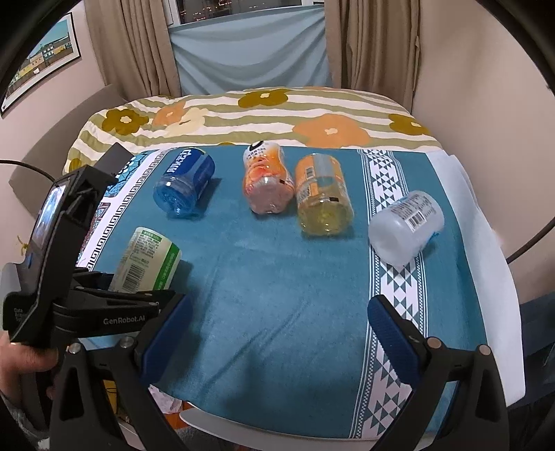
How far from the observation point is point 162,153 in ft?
1.306

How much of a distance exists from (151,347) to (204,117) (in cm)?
106.0

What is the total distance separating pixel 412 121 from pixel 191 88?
151.5 centimetres

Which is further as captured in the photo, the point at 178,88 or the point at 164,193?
the point at 178,88

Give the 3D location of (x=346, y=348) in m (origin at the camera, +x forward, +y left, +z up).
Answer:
(0.170, -0.063, -0.102)

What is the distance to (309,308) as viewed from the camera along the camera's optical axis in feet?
0.642

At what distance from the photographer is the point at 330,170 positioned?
21.9 centimetres

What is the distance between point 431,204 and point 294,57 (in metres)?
1.451

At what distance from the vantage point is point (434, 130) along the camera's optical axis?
79.6 cm

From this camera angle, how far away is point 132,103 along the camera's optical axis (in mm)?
981

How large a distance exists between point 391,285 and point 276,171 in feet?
0.571

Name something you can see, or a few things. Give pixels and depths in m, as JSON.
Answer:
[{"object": "blue cup", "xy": [183, 185], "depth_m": 0.241}, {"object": "white cup", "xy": [407, 227], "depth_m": 0.169}, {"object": "yellow cup", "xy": [322, 194], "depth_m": 0.200}, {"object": "flowered bed", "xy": [263, 114], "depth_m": 0.815}, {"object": "orange-pink cup", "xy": [266, 182], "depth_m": 0.222}]

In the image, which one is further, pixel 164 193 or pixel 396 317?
pixel 164 193

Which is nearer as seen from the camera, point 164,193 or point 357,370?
point 357,370

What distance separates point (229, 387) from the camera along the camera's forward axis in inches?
6.14

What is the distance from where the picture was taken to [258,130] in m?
0.746

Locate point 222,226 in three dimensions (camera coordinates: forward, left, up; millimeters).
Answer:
(262, 70, 13)

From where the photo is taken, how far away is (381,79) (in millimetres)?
970
